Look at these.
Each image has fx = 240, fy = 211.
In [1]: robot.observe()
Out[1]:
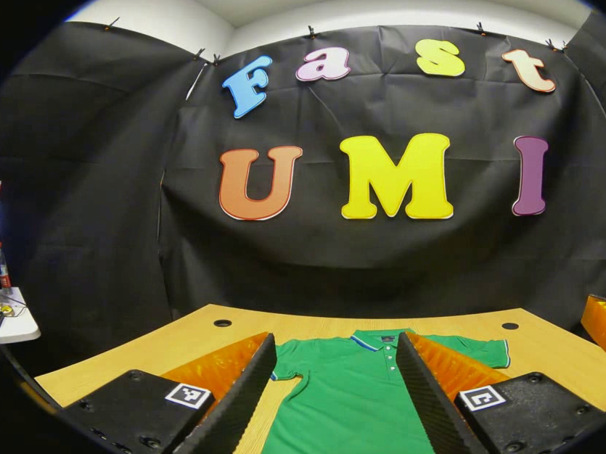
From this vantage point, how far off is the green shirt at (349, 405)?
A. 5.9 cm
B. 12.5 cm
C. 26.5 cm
C. 26.5 cm
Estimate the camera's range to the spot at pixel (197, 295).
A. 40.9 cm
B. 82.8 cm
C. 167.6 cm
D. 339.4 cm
B. 82.8 cm
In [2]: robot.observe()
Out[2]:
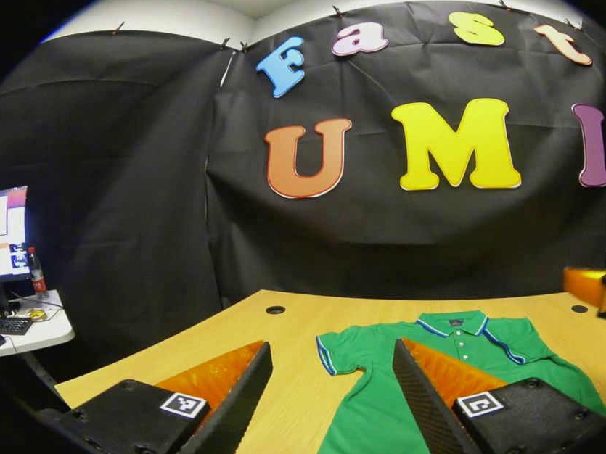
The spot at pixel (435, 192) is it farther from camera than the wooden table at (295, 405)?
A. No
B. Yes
B. Yes
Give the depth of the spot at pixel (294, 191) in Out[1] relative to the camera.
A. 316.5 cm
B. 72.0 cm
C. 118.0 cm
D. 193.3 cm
B. 72.0 cm
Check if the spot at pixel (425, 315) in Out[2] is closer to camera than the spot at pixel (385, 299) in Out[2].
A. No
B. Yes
B. Yes
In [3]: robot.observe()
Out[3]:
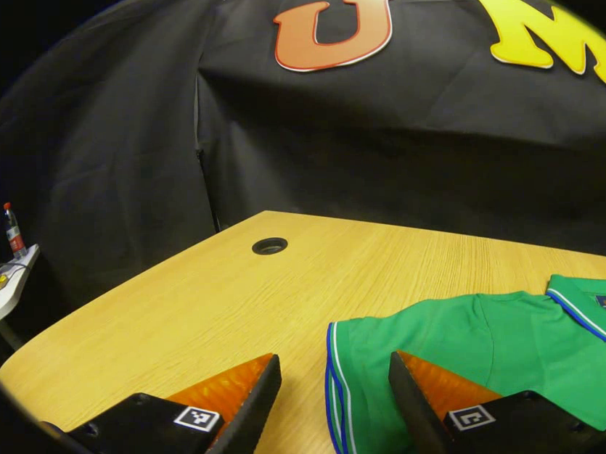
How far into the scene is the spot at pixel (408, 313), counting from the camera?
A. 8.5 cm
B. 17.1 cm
B. 17.1 cm
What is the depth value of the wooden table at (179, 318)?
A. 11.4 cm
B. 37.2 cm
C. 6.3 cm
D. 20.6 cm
D. 20.6 cm
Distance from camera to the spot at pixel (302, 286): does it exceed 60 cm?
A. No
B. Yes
A. No
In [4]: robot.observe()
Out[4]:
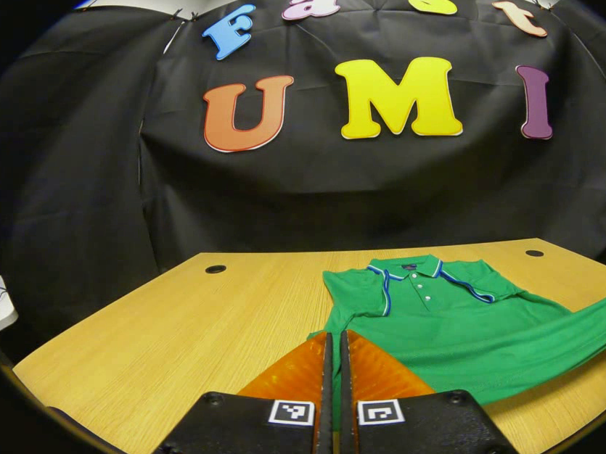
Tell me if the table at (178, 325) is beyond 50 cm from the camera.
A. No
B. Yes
A. No
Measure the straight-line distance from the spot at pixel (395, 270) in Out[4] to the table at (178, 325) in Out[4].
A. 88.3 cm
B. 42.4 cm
B. 42.4 cm
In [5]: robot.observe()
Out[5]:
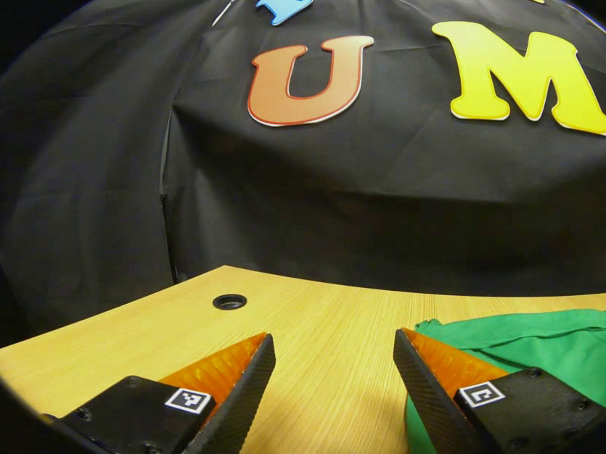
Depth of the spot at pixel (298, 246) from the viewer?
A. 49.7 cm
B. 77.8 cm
A. 49.7 cm
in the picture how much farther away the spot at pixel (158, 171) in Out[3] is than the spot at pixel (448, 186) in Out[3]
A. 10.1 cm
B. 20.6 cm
B. 20.6 cm
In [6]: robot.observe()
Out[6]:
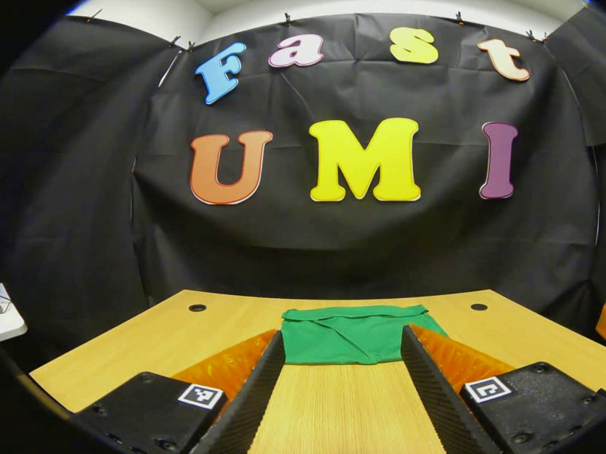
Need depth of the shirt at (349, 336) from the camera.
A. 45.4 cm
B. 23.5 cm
A. 45.4 cm
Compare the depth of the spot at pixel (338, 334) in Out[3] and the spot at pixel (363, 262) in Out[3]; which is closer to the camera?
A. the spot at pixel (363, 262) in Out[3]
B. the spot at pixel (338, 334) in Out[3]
B. the spot at pixel (338, 334) in Out[3]
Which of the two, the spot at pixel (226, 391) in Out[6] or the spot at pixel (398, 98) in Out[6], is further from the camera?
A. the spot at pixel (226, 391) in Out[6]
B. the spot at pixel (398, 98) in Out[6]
B. the spot at pixel (398, 98) in Out[6]
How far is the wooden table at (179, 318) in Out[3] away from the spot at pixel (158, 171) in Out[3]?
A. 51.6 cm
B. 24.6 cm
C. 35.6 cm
A. 51.6 cm
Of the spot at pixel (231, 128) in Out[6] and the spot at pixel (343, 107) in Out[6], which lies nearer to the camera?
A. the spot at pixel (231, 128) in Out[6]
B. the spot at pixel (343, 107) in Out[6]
B. the spot at pixel (343, 107) in Out[6]
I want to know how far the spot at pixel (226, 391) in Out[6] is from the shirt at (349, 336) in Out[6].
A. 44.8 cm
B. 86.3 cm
A. 44.8 cm
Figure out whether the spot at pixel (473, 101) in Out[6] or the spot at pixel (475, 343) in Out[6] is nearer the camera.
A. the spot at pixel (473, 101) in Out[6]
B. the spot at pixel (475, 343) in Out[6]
B. the spot at pixel (475, 343) in Out[6]
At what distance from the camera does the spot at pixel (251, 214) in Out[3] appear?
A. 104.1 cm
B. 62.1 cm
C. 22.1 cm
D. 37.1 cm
B. 62.1 cm
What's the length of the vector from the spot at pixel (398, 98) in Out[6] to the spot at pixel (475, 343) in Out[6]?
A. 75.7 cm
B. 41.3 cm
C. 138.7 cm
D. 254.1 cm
A. 75.7 cm
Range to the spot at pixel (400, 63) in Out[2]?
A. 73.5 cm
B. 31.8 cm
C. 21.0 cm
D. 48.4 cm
D. 48.4 cm
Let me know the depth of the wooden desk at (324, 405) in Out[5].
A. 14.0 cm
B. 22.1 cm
A. 14.0 cm
